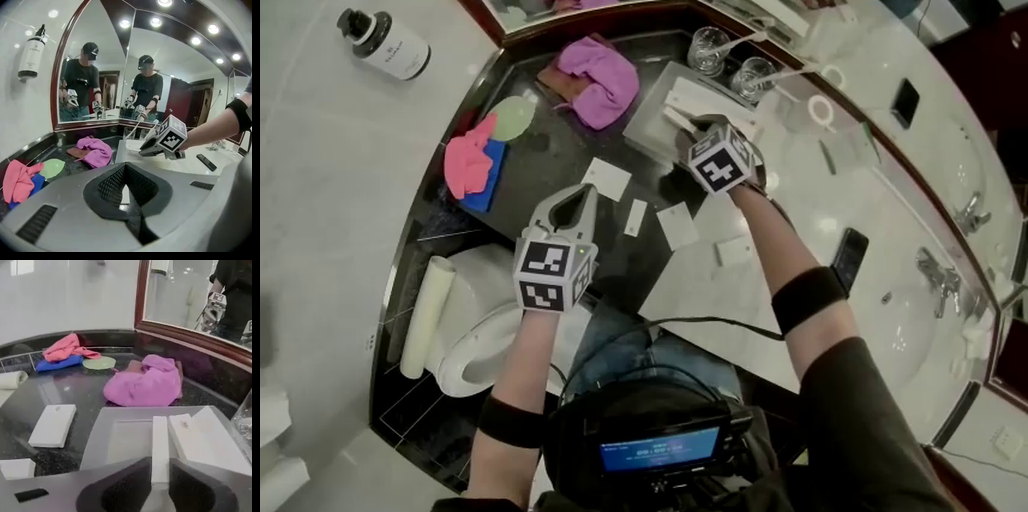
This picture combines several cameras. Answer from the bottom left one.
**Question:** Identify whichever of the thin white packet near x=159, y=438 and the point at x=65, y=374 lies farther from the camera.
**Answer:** the point at x=65, y=374

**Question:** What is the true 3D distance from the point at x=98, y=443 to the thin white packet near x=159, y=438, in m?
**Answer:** 0.068 m

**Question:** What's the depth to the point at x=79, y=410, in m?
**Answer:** 0.239 m

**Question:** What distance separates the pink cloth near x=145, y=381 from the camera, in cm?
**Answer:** 23.1 cm

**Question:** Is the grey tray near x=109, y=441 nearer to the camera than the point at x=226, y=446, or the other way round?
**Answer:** the point at x=226, y=446

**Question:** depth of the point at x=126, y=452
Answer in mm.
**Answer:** 122 mm

